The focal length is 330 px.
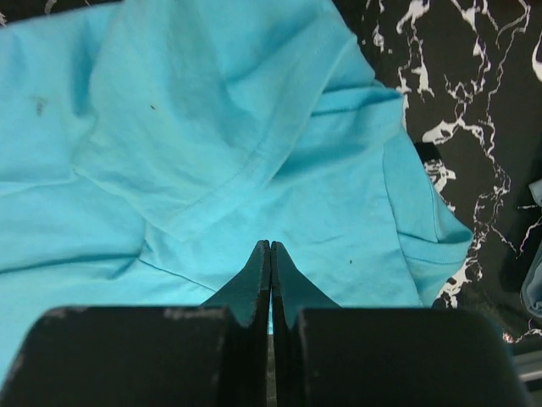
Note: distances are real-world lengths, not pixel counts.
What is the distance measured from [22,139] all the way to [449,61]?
26.7 cm

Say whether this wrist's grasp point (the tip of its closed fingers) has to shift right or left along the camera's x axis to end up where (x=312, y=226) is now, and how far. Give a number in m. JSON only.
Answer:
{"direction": "right", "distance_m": 0.029}

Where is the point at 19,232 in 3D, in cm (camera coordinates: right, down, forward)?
(-17.1, 1.7, 22.0)

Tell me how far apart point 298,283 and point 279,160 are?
0.113 m

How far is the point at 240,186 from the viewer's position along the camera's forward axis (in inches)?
8.20

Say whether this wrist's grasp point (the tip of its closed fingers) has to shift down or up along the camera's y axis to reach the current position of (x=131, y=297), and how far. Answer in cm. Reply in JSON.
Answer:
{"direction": "down", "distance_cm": 4.7}

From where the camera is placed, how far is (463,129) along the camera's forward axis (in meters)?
0.223

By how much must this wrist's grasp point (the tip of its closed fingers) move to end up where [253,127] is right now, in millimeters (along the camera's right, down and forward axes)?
(-10, -66, 46)

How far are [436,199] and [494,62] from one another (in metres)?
0.093

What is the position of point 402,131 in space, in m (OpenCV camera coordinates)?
(0.077, -0.046, 0.198)

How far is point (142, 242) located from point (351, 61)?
0.176 meters

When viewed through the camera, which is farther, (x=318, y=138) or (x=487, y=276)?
(x=487, y=276)

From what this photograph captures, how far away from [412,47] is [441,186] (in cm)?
9.7

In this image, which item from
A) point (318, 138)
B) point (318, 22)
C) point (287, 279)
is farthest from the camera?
point (318, 138)

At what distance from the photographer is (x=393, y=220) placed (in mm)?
237

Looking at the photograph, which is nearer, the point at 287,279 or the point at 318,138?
the point at 287,279

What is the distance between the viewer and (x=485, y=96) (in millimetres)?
216

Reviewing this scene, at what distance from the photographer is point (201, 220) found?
217 mm

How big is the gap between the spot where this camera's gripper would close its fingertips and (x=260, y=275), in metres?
0.047

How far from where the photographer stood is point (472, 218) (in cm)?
24.9

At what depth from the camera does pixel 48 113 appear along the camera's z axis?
0.193 meters

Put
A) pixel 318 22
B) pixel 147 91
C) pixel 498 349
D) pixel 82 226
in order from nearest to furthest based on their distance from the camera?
pixel 498 349 → pixel 318 22 → pixel 147 91 → pixel 82 226

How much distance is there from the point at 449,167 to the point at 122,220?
22.9 centimetres

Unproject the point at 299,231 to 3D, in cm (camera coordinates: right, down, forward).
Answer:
(1.7, 1.7, 23.3)

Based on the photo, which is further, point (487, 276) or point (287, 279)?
point (487, 276)

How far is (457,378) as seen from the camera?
30 mm

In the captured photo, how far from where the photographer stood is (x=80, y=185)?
0.212m
